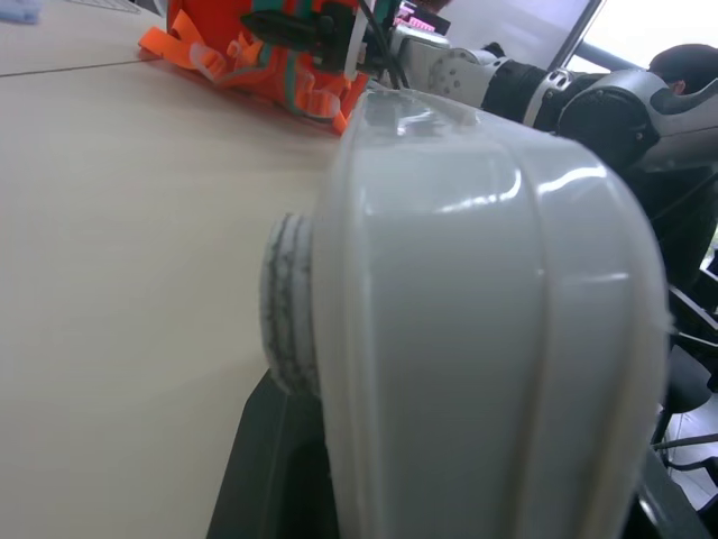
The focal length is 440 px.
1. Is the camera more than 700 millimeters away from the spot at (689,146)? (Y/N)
N
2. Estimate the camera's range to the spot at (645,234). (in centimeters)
6.0 centimeters
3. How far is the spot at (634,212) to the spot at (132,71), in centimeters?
41.8 centimeters
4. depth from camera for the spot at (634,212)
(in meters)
0.061 meters
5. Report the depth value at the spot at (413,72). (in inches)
15.8 inches
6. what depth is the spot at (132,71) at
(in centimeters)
37.1 centimeters
